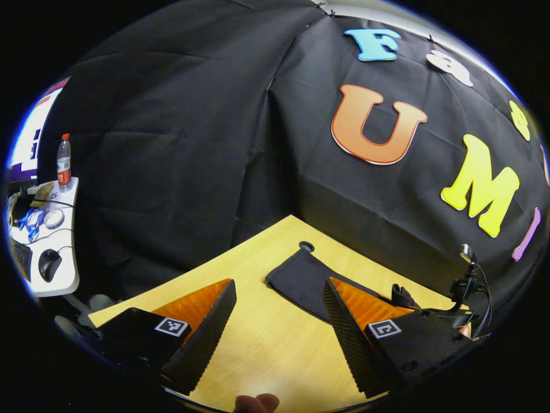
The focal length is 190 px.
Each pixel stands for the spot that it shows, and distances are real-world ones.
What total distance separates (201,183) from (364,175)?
1.900 ft

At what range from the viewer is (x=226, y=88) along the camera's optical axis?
49.9 cm

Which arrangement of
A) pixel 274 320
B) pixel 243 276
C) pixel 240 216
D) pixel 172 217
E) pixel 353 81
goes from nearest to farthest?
pixel 274 320
pixel 243 276
pixel 353 81
pixel 172 217
pixel 240 216

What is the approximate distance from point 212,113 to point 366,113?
0.52 metres

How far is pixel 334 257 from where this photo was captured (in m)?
0.56

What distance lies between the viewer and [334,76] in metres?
0.50

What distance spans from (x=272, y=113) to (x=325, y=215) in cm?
49.1

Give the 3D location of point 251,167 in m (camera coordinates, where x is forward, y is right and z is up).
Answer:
(0.727, -0.098, 0.181)

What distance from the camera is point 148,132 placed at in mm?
435

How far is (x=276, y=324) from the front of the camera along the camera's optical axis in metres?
0.28

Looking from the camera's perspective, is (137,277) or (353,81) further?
(137,277)

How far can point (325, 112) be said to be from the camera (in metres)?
0.56

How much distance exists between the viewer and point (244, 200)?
2.598 feet

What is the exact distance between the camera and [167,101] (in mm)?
414

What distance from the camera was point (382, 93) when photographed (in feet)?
1.44

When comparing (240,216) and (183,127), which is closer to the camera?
(183,127)

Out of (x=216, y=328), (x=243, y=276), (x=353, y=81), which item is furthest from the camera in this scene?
(x=353, y=81)

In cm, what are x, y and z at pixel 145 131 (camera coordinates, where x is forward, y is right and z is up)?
(42.5, -41.4, 26.8)

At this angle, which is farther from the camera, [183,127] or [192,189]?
[192,189]

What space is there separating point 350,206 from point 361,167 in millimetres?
158

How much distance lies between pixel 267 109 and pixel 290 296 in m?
0.71

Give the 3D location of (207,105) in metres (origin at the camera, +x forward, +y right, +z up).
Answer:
(0.501, -0.234, 0.384)

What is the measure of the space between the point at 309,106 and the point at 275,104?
0.13 meters
